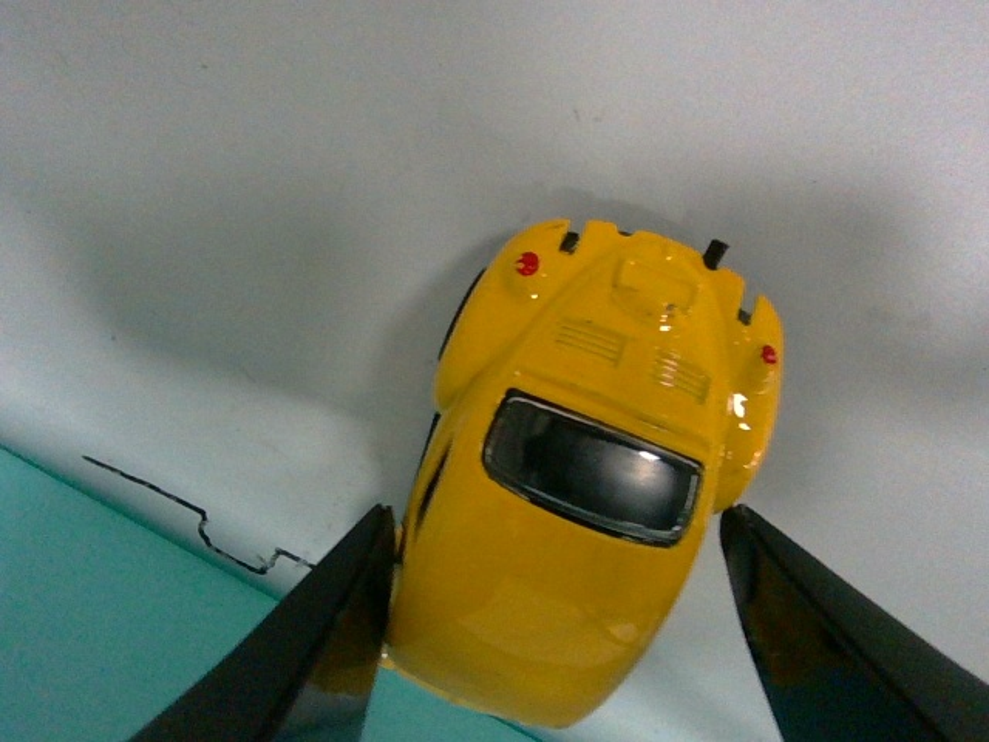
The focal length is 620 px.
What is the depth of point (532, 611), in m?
0.079
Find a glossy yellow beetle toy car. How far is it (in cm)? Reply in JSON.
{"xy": [594, 493], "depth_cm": 7.4}
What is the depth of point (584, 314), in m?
0.075
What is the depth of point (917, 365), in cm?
9.4
